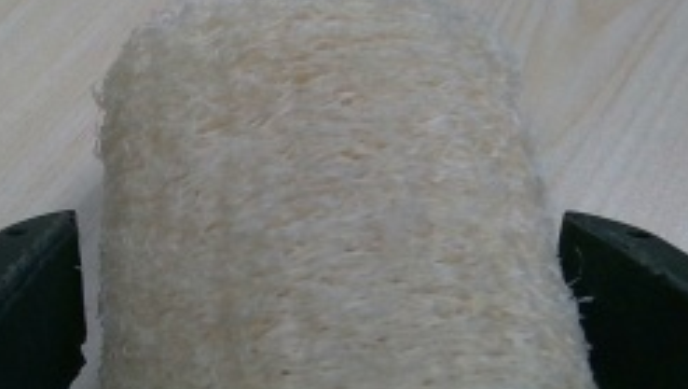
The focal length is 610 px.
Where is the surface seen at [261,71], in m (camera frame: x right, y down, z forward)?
(-0.010, -0.014, 0.069)

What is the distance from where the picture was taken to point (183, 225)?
65 mm

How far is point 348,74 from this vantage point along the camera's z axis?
2.74 inches

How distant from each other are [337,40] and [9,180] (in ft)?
0.29

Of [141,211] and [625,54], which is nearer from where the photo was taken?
[141,211]

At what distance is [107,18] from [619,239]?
11.8 centimetres

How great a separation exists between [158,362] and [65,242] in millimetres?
31

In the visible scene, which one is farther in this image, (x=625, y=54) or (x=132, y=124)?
(x=625, y=54)

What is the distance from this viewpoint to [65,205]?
4.74 inches

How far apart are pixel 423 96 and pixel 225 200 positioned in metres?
0.03

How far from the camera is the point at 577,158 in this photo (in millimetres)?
140

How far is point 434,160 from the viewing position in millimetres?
69

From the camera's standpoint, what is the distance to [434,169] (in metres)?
0.07

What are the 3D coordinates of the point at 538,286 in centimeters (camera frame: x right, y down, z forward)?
(2.1, 1.0, 6.9)

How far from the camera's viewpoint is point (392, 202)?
0.07 meters

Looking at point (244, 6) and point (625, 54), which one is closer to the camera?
point (244, 6)

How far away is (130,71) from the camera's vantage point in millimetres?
75

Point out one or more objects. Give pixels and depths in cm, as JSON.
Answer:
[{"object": "loofah sponge", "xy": [342, 292], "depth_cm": 6.0}]
